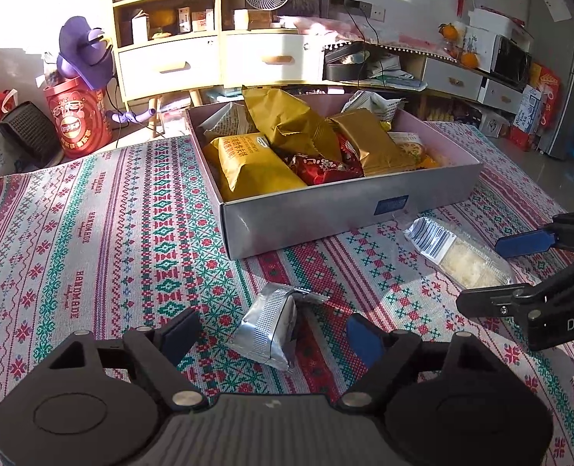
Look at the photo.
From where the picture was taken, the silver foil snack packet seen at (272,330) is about 0.133 m away.
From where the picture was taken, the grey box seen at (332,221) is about 0.196 m away.
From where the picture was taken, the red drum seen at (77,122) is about 0.862 m away.
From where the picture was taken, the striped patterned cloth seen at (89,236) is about 0.193 m away.
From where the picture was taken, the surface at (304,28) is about 0.895 m away.
